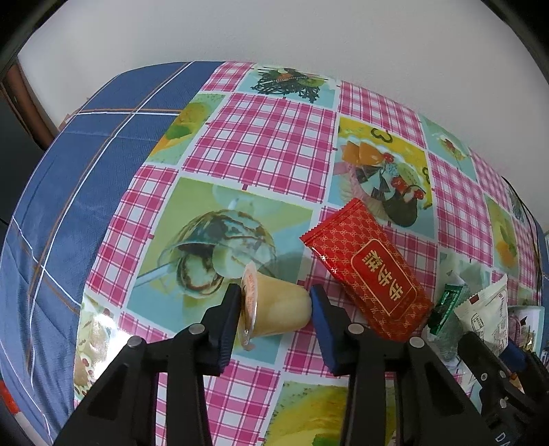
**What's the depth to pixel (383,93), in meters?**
0.226m

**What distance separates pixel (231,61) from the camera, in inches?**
9.2in

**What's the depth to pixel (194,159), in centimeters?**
17.0cm

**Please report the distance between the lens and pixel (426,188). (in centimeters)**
17.6cm

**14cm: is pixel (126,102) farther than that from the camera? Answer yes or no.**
Yes

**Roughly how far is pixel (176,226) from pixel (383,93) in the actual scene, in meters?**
0.320m

